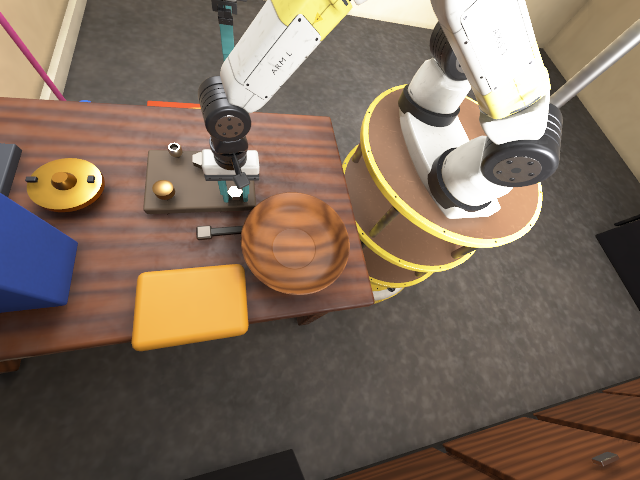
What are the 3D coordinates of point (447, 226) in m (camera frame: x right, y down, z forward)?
(0.316, -0.033, 0.652)

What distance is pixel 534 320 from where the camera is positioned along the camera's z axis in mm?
1678

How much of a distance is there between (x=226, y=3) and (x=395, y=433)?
5.423 feet

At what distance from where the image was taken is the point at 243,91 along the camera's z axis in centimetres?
38.0

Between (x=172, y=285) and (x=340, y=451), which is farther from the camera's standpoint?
(x=340, y=451)

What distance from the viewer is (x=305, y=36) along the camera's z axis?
0.339 m

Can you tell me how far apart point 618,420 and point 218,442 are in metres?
1.724

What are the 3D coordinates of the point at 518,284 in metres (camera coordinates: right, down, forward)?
(1.331, 0.298, 1.763)

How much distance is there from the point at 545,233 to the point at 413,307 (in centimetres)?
135.4

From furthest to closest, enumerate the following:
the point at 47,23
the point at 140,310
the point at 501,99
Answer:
the point at 47,23 > the point at 140,310 > the point at 501,99

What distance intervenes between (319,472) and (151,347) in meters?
1.052

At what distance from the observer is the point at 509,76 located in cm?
37.7

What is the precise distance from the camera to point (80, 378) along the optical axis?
107.4 centimetres

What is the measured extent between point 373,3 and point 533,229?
254.0cm

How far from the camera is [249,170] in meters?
0.548

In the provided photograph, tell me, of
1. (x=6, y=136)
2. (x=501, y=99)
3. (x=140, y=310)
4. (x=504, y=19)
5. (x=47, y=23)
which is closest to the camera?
(x=504, y=19)

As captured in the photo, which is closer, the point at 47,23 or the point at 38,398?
the point at 38,398

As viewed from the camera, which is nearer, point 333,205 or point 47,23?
point 333,205

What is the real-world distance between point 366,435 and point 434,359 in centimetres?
52.7

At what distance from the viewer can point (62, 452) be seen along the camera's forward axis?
0.979 metres

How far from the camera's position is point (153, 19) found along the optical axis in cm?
197.8

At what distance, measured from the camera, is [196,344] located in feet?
3.976

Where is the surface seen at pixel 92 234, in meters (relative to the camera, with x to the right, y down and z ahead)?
(-0.512, -0.012, 0.591)
